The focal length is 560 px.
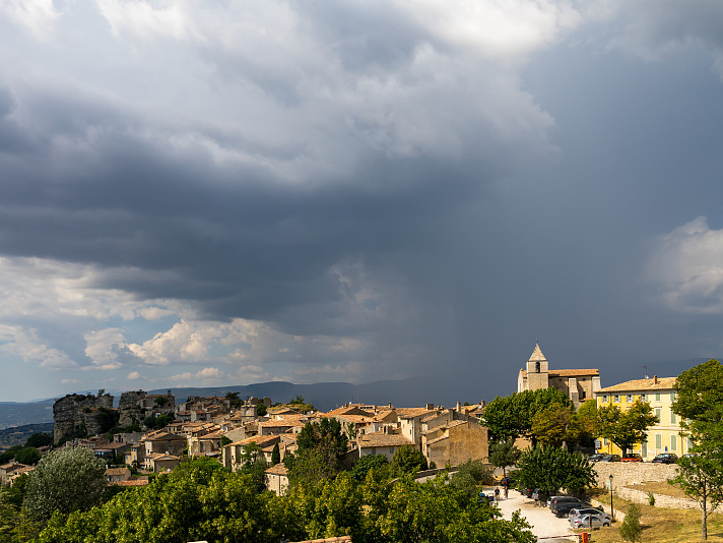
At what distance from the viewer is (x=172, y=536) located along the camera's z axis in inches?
1036

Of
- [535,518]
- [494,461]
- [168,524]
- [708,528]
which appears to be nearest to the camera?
[168,524]

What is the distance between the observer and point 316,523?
28.2m

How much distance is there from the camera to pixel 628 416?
6244 cm

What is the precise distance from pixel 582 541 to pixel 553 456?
59.4 feet

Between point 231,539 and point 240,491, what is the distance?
2405 mm

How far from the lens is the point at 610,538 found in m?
39.3

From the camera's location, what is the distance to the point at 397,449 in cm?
7132

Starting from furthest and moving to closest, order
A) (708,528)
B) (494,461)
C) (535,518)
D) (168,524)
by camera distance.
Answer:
(494,461), (535,518), (708,528), (168,524)

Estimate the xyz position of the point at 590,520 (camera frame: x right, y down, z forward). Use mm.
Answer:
(17913, 19449, 43312)

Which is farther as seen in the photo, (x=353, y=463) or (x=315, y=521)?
(x=353, y=463)

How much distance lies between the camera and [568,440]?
68095mm

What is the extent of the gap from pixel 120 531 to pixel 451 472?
47878mm

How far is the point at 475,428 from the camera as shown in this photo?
72.9 meters

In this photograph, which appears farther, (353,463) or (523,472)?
(353,463)

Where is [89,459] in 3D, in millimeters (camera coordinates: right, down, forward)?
(-31628, 21911, 66131)

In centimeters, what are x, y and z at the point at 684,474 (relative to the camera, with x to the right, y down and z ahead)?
(2181, 1369, 3718)

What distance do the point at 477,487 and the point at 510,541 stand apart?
80.1 feet

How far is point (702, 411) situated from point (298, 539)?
46.4 meters

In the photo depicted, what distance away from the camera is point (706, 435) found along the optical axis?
123 ft

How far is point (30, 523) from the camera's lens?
58.8m

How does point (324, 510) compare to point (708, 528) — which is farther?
point (708, 528)

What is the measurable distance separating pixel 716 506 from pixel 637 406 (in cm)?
2528
